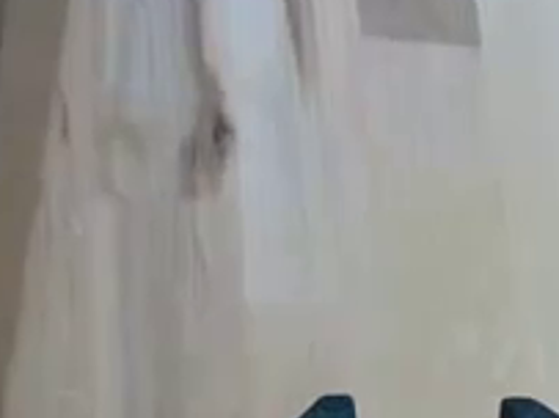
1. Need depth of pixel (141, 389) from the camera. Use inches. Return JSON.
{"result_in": 9.6}
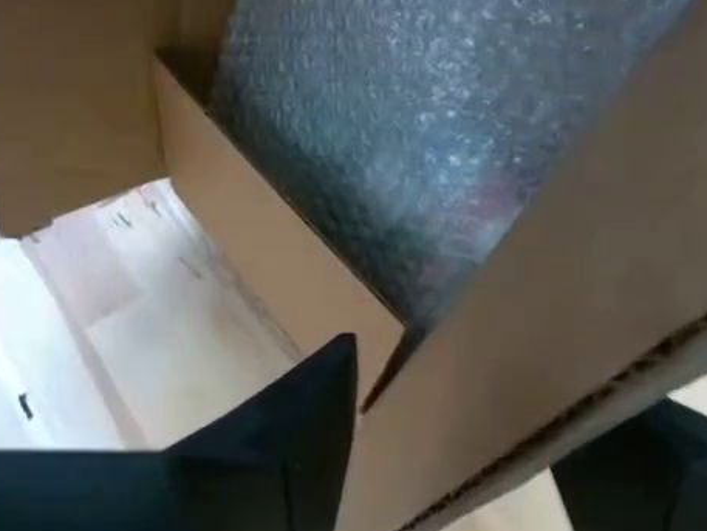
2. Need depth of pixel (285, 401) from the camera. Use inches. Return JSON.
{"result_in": 2.8}
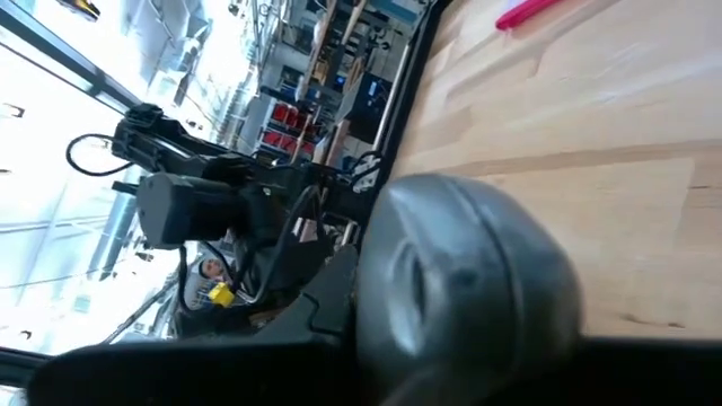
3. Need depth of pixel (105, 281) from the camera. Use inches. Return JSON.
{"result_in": 143.8}
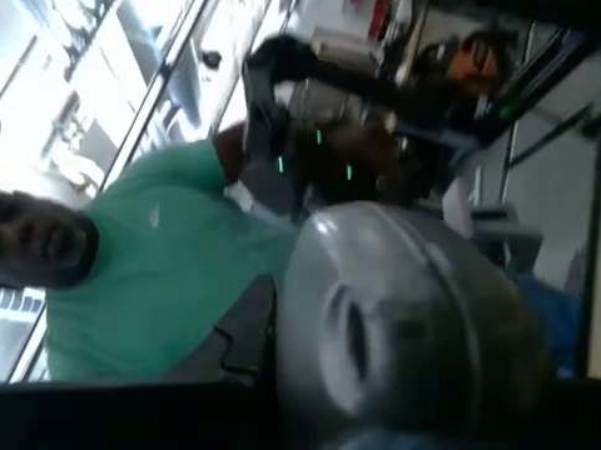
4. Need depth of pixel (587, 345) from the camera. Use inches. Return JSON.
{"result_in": 14.3}
